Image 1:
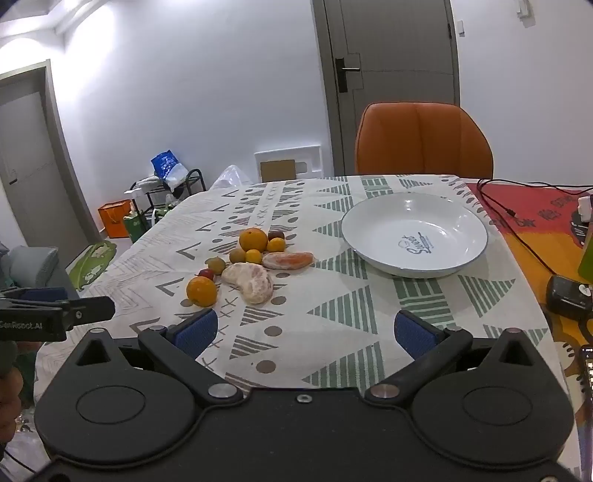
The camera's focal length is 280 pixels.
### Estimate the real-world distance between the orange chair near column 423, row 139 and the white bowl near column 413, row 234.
Roughly 58.5 centimetres.

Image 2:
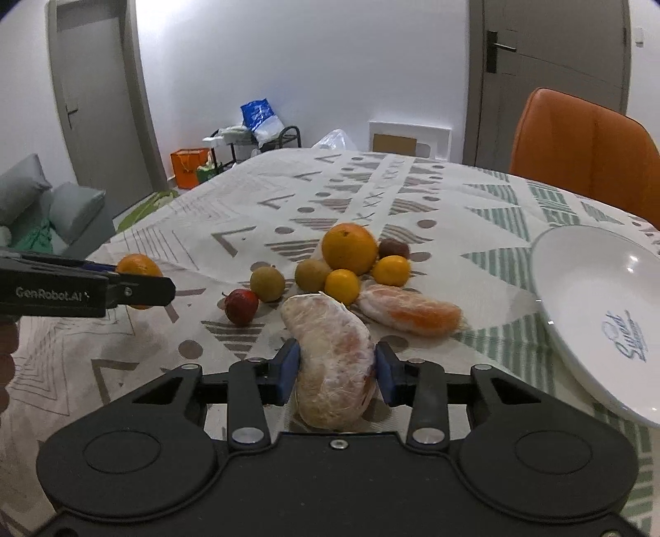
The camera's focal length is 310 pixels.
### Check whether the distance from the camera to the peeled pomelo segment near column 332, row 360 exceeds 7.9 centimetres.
Yes.

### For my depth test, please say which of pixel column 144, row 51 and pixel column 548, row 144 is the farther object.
Pixel column 144, row 51.

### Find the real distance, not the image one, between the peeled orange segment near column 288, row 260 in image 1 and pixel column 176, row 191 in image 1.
Roughly 188.9 centimetres.

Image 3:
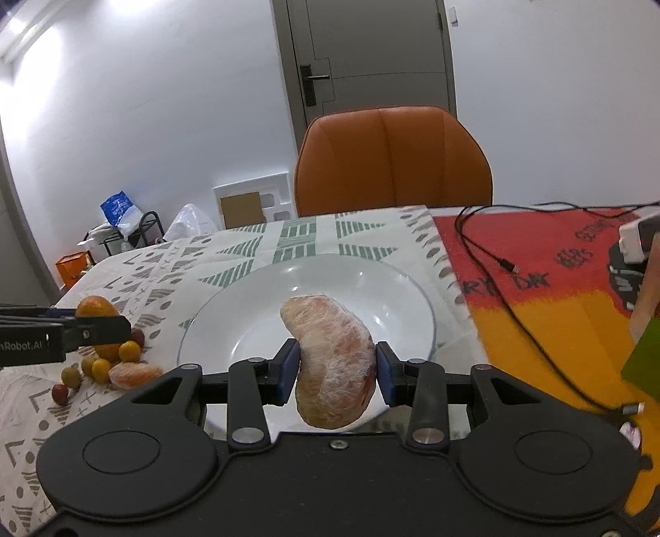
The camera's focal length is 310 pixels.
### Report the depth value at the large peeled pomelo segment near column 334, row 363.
Roughly 12.4 centimetres.

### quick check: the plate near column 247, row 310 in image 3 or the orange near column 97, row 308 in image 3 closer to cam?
The orange.

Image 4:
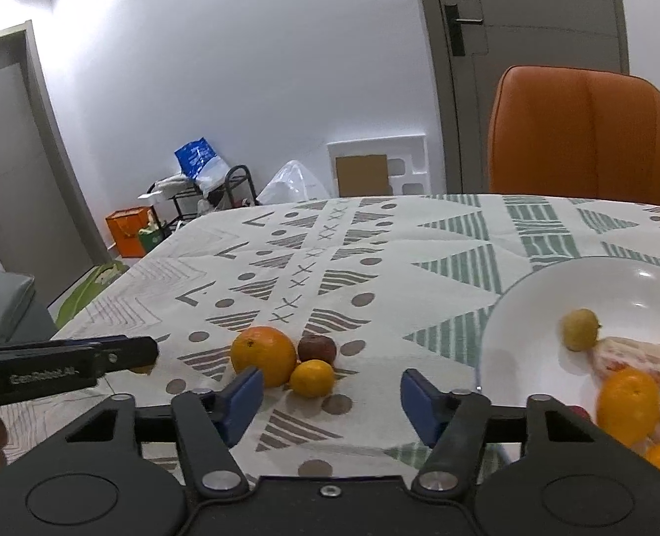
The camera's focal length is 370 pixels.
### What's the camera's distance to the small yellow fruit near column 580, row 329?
Roughly 18.5 centimetres.

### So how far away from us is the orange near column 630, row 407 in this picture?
Roughly 12.3 centimetres.

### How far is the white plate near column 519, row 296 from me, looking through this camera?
Roughly 20.7 centimetres.

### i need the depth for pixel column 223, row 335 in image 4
Roughly 28.2 centimetres.

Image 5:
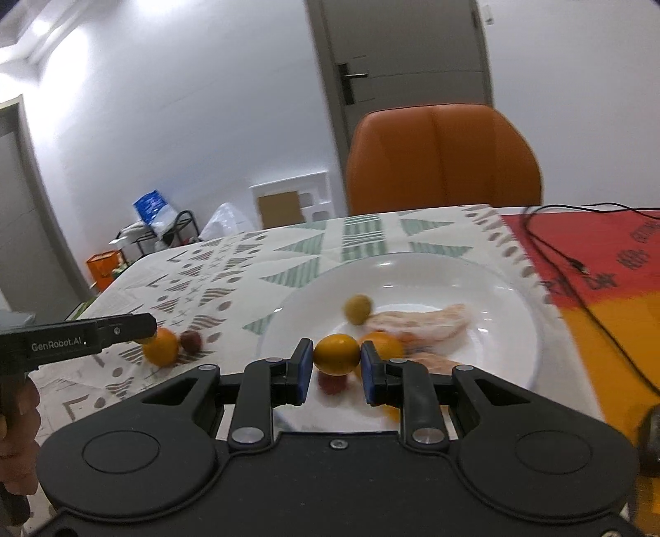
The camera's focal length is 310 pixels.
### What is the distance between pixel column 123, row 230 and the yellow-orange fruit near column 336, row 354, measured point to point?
Roughly 223.7 centimetres.

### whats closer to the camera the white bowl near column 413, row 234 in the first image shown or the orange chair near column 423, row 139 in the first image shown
The white bowl.

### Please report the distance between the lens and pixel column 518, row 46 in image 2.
Roughly 100.1 centimetres.

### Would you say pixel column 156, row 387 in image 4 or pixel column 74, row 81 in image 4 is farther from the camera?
Pixel column 74, row 81 in image 4.

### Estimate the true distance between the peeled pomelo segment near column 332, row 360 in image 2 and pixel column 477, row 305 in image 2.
Roughly 13.0 centimetres.

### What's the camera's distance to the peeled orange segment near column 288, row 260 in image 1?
Roughly 36.8 centimetres.

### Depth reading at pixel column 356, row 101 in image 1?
Roughly 158.3 centimetres.

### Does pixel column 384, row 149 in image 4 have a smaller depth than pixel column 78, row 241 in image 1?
Yes.

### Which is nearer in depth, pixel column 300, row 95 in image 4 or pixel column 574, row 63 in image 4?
Pixel column 574, row 63 in image 4.

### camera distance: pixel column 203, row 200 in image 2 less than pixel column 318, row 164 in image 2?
Yes.

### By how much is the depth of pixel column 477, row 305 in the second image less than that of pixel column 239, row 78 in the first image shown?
137.7 centimetres.

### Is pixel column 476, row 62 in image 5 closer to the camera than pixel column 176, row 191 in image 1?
Yes.

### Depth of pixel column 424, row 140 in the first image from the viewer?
Roughly 81.6 centimetres.

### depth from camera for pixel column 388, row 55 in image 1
Roughly 137.7 centimetres.

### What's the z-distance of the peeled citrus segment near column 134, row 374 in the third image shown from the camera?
Roughly 23.1 centimetres.

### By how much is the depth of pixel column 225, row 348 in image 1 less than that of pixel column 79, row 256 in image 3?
150.3 centimetres.

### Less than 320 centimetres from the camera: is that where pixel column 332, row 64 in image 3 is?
Yes.

